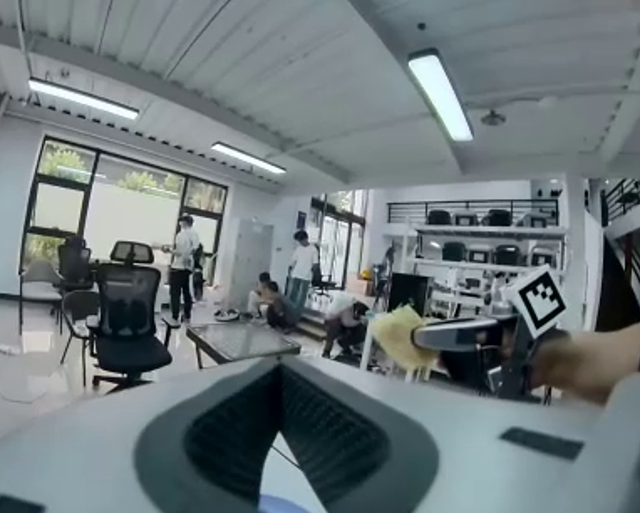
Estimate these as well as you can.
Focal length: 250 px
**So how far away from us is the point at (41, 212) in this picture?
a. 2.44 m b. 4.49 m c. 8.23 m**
a. 2.44 m

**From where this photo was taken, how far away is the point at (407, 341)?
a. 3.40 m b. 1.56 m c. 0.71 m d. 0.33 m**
d. 0.33 m

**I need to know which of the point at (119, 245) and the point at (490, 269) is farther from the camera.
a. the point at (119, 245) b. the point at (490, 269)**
b. the point at (490, 269)

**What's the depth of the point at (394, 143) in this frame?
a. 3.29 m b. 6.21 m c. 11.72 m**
a. 3.29 m

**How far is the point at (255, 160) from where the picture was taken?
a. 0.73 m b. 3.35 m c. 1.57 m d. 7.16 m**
b. 3.35 m

